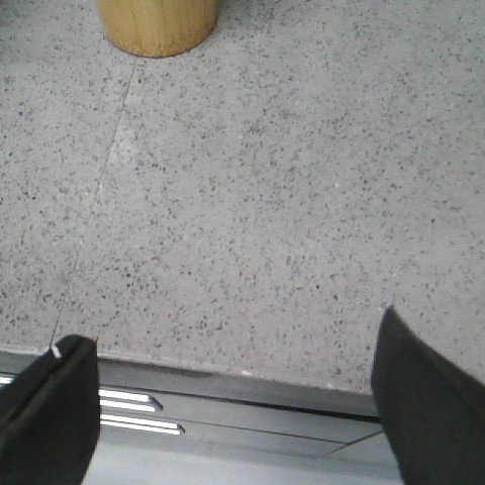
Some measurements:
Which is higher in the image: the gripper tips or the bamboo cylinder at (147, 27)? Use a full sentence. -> The bamboo cylinder at (147, 27) is higher in the image.
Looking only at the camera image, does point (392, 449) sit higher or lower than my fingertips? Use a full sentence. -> In the camera image, point (392, 449) appears lower than the fingertips.
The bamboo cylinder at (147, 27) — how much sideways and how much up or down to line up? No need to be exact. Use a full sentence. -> The in-plane displacement between the gripper axis and the bamboo cylinder at (147, 27) amounts to 5 centimeters to the left and 8 centimeters up.
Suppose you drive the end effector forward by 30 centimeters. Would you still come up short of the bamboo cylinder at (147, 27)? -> No.
